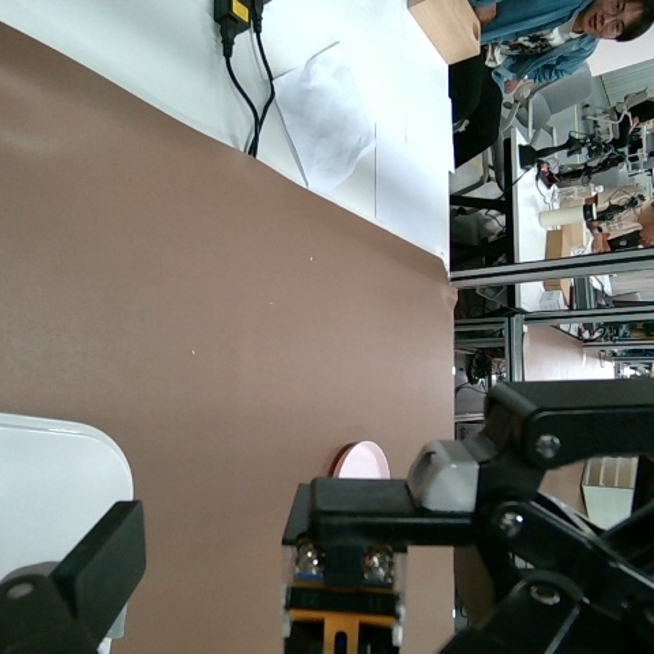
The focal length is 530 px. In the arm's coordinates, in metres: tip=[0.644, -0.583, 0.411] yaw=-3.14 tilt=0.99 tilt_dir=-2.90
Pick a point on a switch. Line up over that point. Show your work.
Switch: pixel (345, 616)
Where the gripper would land: (299, 532)
Error right in the picture ≈ -0.018 m (measured in the arm's xy plane; from this camera angle, the point appears right of the landing spot)
Error up in the picture ≈ -0.013 m
Picture right, in the arm's axes = (cos(yaw), sin(yaw)) = (cos(-3.14), sin(-3.14)) = (-1.000, -0.002)
Picture up, in the arm's axes = (-sin(yaw), cos(yaw)) = (0.002, -1.000)
Move = error right × picture right + error up × picture up = -0.018 × (-1.000, -0.002) + (-0.013) × (0.002, -1.000) = (0.018, 0.013) m
Target = tip + move = (0.644, -0.583) + (0.018, 0.013) = (0.662, -0.570) m
Length of the move = √(0.018² + 0.013²) = 0.022 m
Lined up already (within 0.02 m)? 0.022 ≥ 0.02, so no
